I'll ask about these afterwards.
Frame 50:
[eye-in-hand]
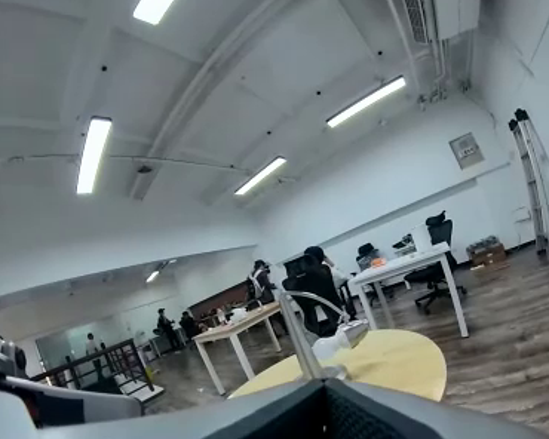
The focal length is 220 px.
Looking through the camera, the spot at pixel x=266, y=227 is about 6.15 m away.
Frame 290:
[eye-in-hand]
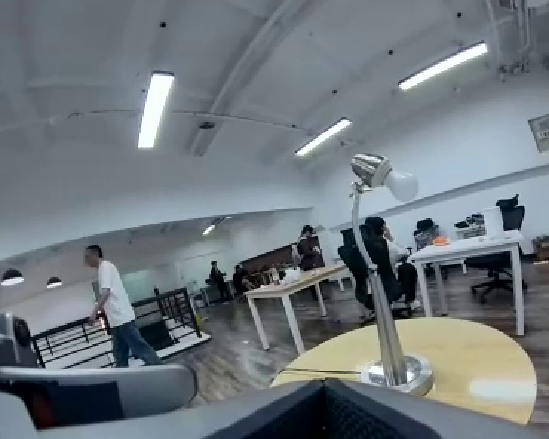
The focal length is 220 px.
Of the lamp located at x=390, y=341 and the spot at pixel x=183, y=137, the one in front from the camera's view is the lamp located at x=390, y=341.
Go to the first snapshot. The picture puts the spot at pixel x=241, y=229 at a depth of 5.89 m.
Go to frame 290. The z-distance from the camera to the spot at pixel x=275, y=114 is 4.06 m.
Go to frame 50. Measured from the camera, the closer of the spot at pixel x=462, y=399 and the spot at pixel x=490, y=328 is the spot at pixel x=462, y=399.
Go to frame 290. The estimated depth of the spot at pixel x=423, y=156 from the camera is 3.70 m.
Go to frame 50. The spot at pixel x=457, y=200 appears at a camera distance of 3.15 m.
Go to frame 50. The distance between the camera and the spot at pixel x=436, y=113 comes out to 3.36 m.
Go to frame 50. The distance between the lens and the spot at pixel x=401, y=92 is 3.31 m.
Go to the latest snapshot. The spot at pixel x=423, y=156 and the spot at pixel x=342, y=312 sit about 3.29 m from each other.
